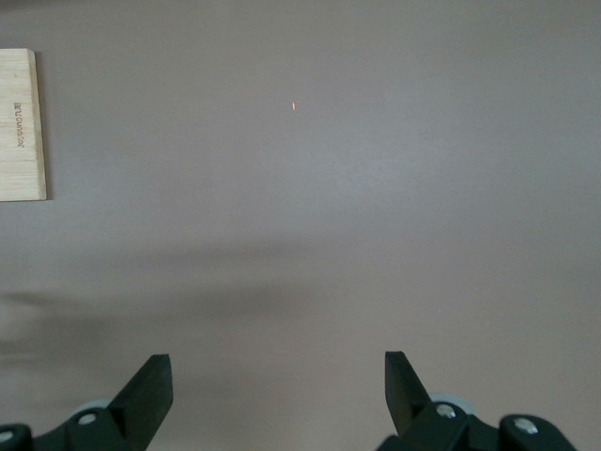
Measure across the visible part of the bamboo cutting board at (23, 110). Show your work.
Actual size ≈ 23.9 cm
Endpoints: (23, 49), (23, 199)
Size in the image = 199 - 49 = 150 px
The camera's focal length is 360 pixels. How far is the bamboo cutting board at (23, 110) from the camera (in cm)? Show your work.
Depth = focal length × actual size / size in the image = 360 × 23.9 / 150 = 57.4 cm
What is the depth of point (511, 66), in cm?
57.7
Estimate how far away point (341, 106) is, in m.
0.59
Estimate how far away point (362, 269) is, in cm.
60.4
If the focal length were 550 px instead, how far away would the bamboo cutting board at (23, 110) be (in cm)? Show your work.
Depth = focal length × actual size / size in the image = 550 × 23.9 / 150 = 87.6 cm
